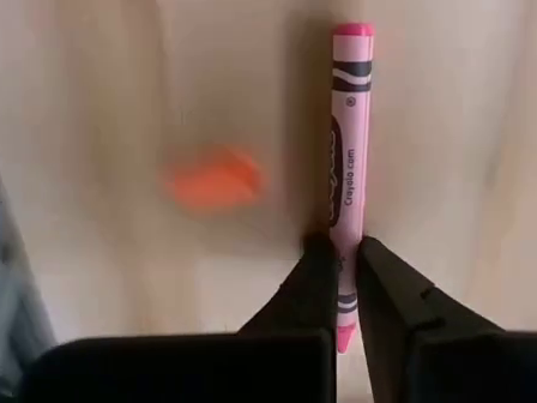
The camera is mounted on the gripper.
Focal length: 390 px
If I nudge the orange fragment away from the pink crayon, which way does it travel in the photo, right or left? Return JSON. Answer: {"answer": "left"}
To switch this shot from landscape to portrait, suppose you rotate it a quarter turn to the right, clockwise. Would the orange fragment then sit above or below the pink crayon? Return JSON. Answer: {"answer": "above"}
